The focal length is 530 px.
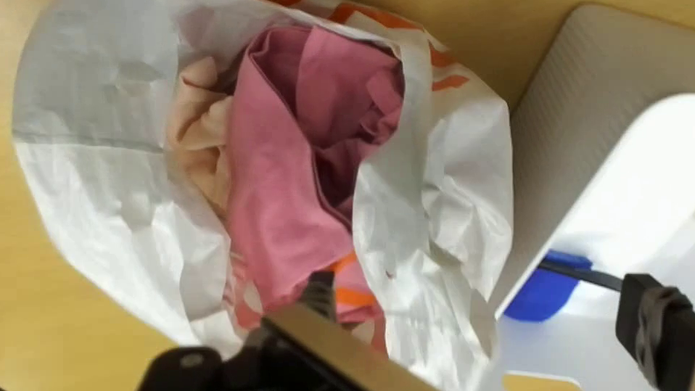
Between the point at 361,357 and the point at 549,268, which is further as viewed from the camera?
the point at 549,268

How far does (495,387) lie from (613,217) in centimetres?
21.7

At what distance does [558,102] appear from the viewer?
0.386 metres

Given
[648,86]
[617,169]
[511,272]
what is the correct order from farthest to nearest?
[617,169] > [511,272] > [648,86]

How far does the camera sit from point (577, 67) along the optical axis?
36.9 centimetres

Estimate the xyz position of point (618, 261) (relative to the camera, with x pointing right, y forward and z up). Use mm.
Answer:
(310, 589, -75)

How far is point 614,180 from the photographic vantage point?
511mm

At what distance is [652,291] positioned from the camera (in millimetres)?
141

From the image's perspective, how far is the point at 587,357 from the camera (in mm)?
599

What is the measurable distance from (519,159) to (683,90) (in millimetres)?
160

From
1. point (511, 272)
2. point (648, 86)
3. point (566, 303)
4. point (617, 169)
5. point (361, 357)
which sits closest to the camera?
point (361, 357)

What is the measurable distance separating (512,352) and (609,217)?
0.592 feet

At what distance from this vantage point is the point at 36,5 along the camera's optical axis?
41.5 cm

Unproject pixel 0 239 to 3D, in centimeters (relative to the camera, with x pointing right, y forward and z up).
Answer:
(-36.3, 58.0, -4.6)

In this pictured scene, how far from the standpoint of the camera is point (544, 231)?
35.9cm

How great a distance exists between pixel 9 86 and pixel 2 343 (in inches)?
16.41

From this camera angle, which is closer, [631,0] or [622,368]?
[631,0]

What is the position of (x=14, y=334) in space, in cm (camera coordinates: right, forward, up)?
(-42.3, 69.8, -17.7)

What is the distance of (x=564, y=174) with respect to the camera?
0.351 m

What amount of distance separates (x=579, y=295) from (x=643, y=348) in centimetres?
52.6

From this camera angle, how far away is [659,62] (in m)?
0.318

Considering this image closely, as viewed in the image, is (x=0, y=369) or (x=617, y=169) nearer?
(x=617, y=169)

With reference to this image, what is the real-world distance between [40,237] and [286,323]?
0.555m
